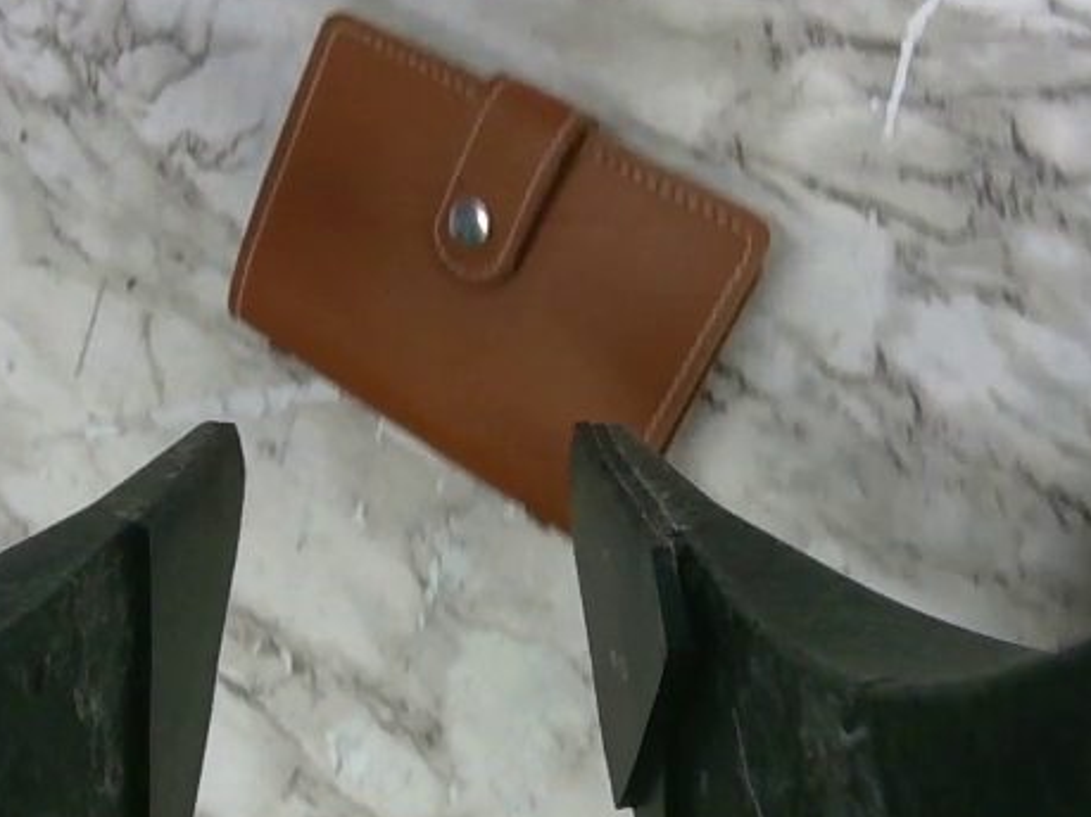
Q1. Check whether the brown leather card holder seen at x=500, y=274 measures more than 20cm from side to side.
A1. no

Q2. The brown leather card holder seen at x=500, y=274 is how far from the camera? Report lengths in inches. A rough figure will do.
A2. 8in

